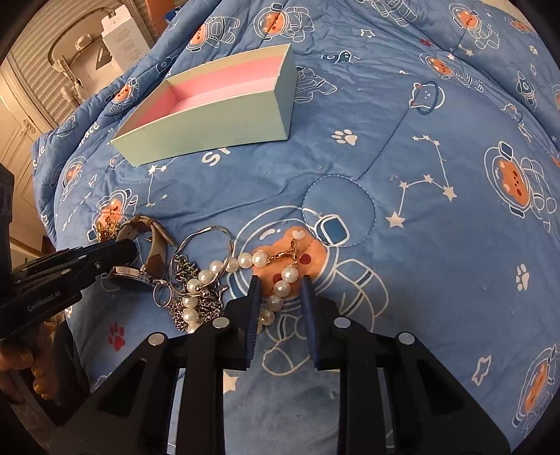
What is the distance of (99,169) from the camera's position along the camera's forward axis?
241 mm

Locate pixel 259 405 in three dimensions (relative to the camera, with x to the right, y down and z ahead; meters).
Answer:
(-0.011, 0.098, 0.087)

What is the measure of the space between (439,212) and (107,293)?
0.871ft

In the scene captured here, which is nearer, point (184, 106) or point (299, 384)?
point (299, 384)

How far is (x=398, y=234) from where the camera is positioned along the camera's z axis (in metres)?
0.121

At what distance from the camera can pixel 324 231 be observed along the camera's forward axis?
0.439 ft

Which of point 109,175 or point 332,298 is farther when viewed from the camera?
point 109,175

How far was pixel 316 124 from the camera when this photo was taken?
0.177 m

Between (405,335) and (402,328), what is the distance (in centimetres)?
3.9

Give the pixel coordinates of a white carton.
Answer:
[122,38]

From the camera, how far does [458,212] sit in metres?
0.114

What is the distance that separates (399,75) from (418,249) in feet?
0.777

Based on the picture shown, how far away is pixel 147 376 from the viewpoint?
0.149 feet

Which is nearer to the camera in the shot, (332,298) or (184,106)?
(332,298)

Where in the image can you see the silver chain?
(200,308)

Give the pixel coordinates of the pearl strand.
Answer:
[277,298]

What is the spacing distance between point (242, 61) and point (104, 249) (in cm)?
26.9

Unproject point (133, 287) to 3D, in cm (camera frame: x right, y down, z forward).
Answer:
(-10.7, 4.5, 12.6)

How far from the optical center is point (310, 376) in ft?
0.302

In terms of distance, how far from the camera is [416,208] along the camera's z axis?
125 millimetres
